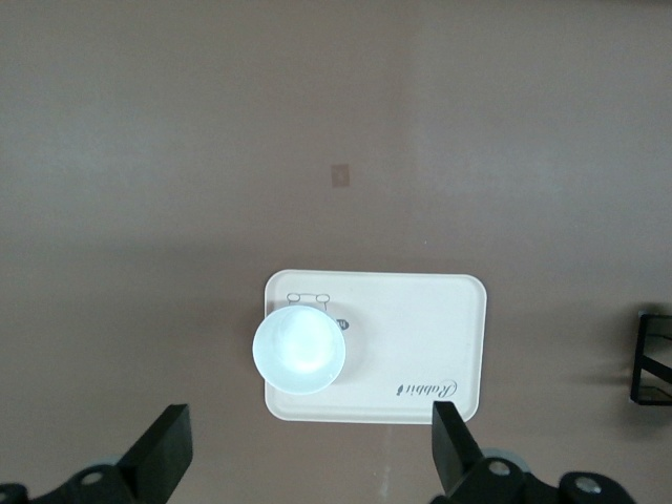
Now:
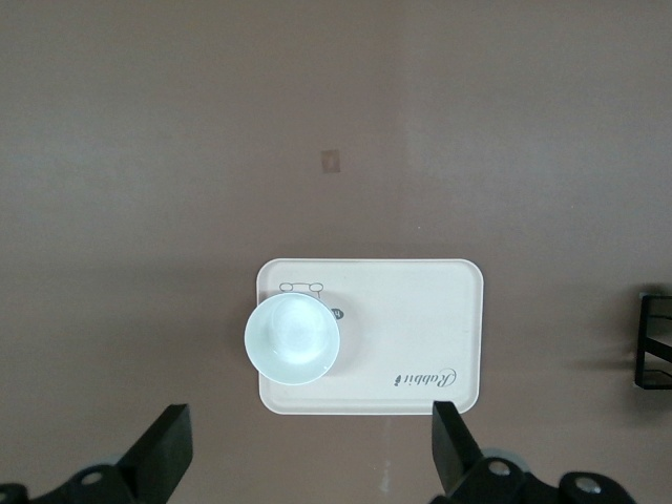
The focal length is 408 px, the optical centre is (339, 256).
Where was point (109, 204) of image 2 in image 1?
[121, 211]
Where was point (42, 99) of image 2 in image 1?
[57, 106]
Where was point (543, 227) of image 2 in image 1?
[547, 245]
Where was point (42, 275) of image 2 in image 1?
[54, 280]
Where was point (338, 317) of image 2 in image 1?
[344, 328]
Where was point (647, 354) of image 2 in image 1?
[643, 371]
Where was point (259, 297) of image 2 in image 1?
[267, 306]
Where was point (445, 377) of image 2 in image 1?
[446, 388]
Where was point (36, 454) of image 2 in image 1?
[46, 452]
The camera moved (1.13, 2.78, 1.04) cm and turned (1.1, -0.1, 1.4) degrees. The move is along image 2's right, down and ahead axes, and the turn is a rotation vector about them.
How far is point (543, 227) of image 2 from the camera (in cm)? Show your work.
Same point in image 1: (547, 245)
Lens distortion: small
Corrected for the turn = (547, 245) rotated by (-1.1, 0.1, -1.4) degrees = (548, 248)
Shift in y = 248 - 227 = 21 px
Pixels from centre = 248 - 256 = -8 px
Depth = (focal length * move down - pixels from centre * move ahead) / shift = (408 * 2.78 - (-8) * 1.04) / 21 = (1134.24 - (-8.32)) / 21 = 1142.56 / 21 = 54.4 cm
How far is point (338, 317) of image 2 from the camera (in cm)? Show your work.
Same point in image 1: (344, 328)
Lens distortion: small
Corrected for the turn = (344, 328) rotated by (-1.1, 0.1, -1.4) degrees = (347, 336)
Shift in y = 336 - 317 = 19 px
Pixels from centre = 336 - 256 = 80 px
Depth = (focal length * move down - pixels from centre * move ahead) / shift = (408 * 2.78 - 80 * 1.04) / 19 = (1134.24 - 83.2) / 19 = 1051.04 / 19 = 55.3 cm
